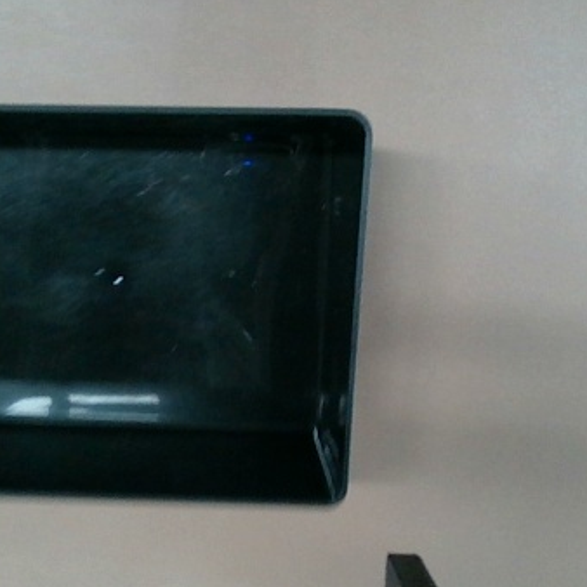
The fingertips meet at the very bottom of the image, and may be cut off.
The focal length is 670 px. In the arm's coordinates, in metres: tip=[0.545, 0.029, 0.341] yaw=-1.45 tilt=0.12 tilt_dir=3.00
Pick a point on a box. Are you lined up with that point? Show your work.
Box: pixel (96, 454)
Where the gripper would land: (234, 301)
Gap right in the image ≈ -0.095 m
Gap up in the image ≈ -0.098 m
Image right, in the arm's axes = (cos(yaw), sin(yaw)) = (cos(-1.45), sin(-1.45)) = (0.121, -0.993)
Image up, in the arm's axes = (-sin(yaw), cos(yaw)) = (0.993, 0.121)
Move = gap right × image right + gap up × image up = -0.095 × (0.121, -0.993) + (-0.098) × (0.993, 0.121) = (-0.109, 0.082) m
New position = tip + move = (0.545, 0.029) + (-0.109, 0.082) = (0.436, 0.111) m
Distance to move = √((-0.109)² + 0.082²) = 0.136 m
Lined up (within 0.02 m)? 0.136 ≥ 0.02, so no
